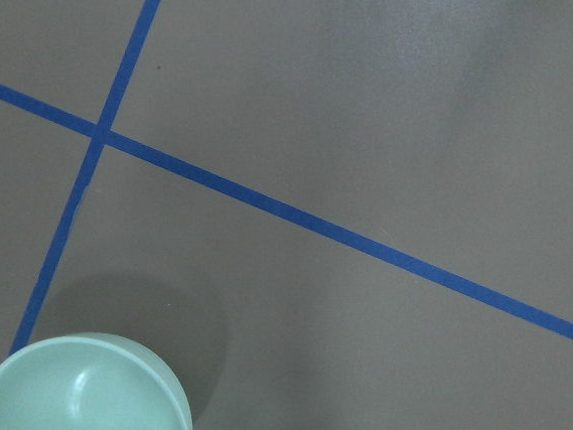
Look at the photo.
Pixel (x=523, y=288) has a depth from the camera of thirty centimetres.
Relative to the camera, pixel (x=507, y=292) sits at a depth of thirty-one centimetres.
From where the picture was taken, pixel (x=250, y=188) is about thirty-one centimetres away.
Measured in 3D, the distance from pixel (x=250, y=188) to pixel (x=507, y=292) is eighteen centimetres.
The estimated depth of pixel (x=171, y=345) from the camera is thirty-three centimetres.
